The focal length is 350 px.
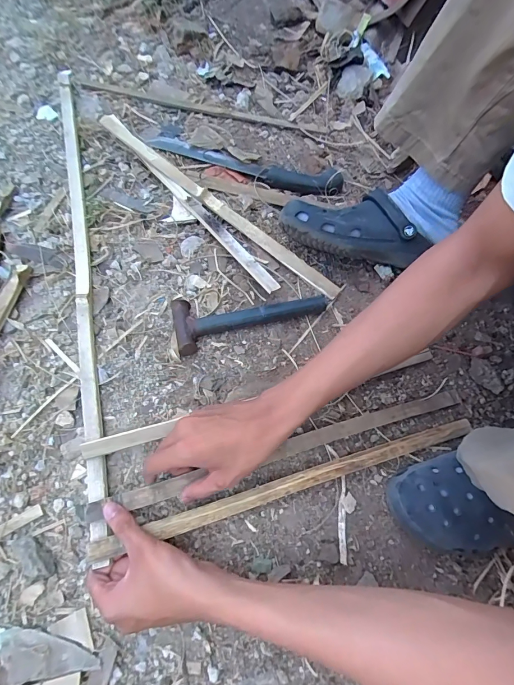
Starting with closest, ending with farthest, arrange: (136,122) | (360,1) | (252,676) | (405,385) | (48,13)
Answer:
(252,676) < (405,385) < (136,122) < (48,13) < (360,1)

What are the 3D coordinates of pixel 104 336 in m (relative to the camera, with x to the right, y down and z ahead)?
(-0.221, -0.009, 0.504)

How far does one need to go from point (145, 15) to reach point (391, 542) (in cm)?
115.5

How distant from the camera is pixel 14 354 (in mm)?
475

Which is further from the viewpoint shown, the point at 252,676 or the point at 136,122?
the point at 136,122

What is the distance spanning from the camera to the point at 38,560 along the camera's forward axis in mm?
381

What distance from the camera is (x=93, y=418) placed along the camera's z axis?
1.427 feet

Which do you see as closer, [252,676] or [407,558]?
[252,676]

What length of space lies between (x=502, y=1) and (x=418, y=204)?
21.8 centimetres

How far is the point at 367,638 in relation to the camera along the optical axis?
0.265 m

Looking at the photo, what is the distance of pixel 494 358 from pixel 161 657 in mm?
573

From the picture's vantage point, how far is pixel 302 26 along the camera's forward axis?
0.860 metres

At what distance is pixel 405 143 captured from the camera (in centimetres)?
48.2

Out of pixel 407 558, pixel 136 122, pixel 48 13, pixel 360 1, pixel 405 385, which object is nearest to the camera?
pixel 407 558

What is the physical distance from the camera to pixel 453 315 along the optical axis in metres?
0.348

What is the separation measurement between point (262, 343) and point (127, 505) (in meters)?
0.272

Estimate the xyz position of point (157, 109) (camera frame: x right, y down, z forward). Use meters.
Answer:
(-0.208, -0.487, 0.725)

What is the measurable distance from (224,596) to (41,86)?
93.6 centimetres

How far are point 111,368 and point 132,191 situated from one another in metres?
0.342

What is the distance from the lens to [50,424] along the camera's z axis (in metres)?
0.444

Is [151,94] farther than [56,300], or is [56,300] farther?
[151,94]

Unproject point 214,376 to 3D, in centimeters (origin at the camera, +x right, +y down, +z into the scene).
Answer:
(-6.1, 4.9, 49.5)

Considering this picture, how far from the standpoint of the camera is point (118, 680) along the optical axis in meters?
0.354
